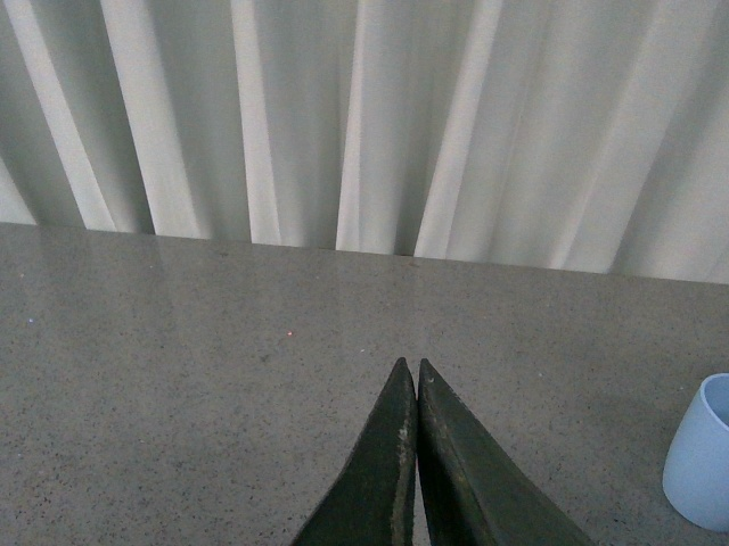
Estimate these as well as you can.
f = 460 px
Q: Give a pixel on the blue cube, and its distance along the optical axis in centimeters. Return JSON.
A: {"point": null, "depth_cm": null}
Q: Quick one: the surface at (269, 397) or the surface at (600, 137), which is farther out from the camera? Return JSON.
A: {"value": "surface at (600, 137)"}
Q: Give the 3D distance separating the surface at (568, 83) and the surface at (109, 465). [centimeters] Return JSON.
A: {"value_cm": 60.4}
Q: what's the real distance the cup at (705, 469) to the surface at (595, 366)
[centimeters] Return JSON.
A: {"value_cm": 17.5}
